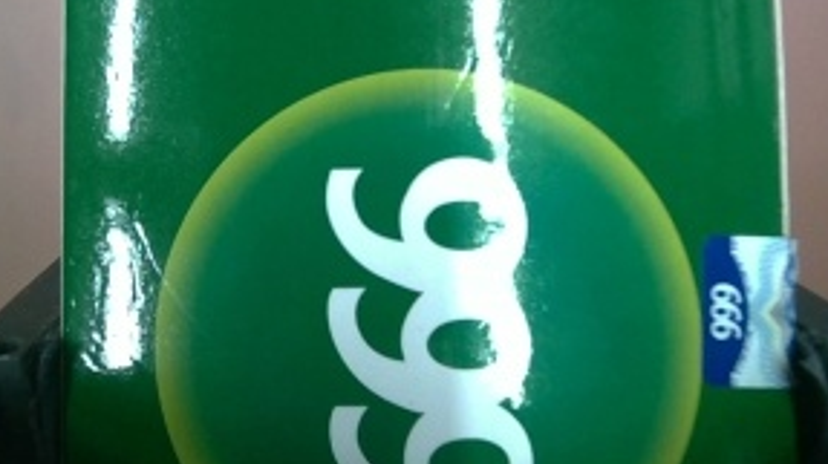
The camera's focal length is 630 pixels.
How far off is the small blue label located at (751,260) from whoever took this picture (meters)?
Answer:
0.067 m
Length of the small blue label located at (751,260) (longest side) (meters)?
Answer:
0.016 m
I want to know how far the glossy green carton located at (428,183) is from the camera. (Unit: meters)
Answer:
0.067 m
